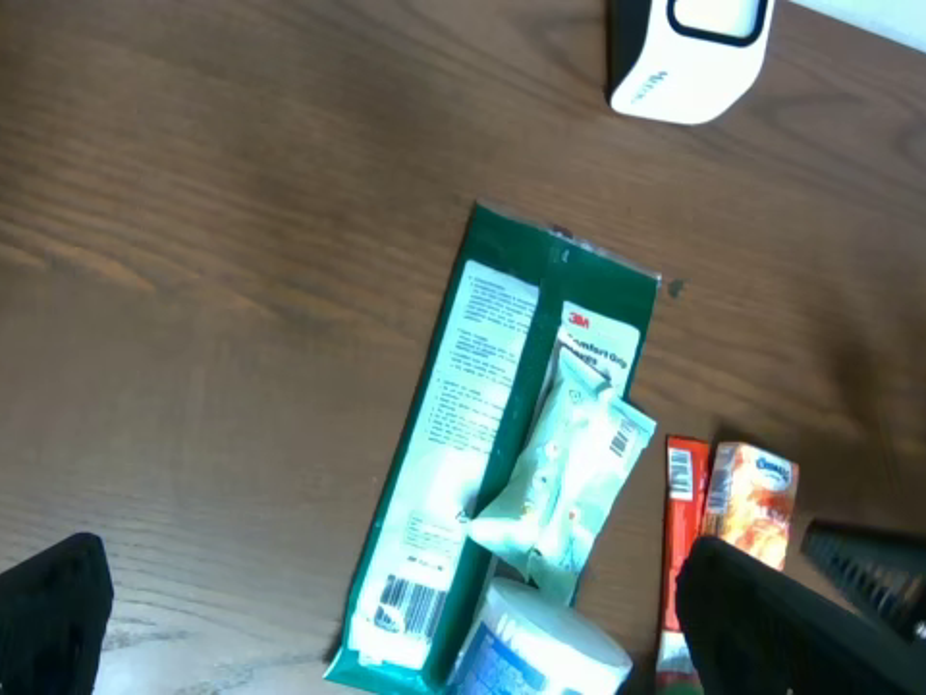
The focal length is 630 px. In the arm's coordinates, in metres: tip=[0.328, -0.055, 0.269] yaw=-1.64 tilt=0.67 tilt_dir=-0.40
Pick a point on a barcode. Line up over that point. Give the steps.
Barcode: pixel (411, 601)
Where the gripper would land: (266, 485)
Error right in the picture ≈ 0.085 m
Error up in the picture ≈ -0.065 m
Picture right, in the arm's axes = (cos(yaw), sin(yaw)) = (cos(-1.64), sin(-1.64)) = (-0.069, -0.998)
Picture up, in the arm's axes = (-sin(yaw), cos(yaw)) = (0.998, -0.069)
Move = error right × picture right + error up × picture up = 0.085 × (-0.069, -0.998) + (-0.065) × (0.998, -0.069) = (-0.071, -0.080) m
Goal = tip + move = (0.328, -0.055) + (-0.071, -0.080) = (0.257, -0.135) m
Distance to move = √((-0.071)² + (-0.080)²) = 0.107 m
Lined up already (within 0.02 m)? 0.107 ≥ 0.02, so no
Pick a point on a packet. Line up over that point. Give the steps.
Packet: pixel (541, 522)
Where the gripper would land: (266, 485)
Error right in the picture ≈ 0.151 m
Error up in the picture ≈ -0.019 m
Picture right, in the arm's axes = (cos(yaw), sin(yaw)) = (cos(-1.64), sin(-1.64)) = (-0.069, -0.998)
Picture up, in the arm's axes = (-sin(yaw), cos(yaw)) = (0.998, -0.069)
Move = error right × picture right + error up × picture up = 0.151 × (-0.069, -0.998) + (-0.019) × (0.998, -0.069) = (-0.029, -0.149) m
Goal = tip + move = (0.328, -0.055) + (-0.029, -0.149) = (0.299, -0.204) m
Distance to move = √((-0.029)² + (-0.149)²) = 0.152 m
Lined up already (within 0.02 m)? 0.152 ≥ 0.02, so no
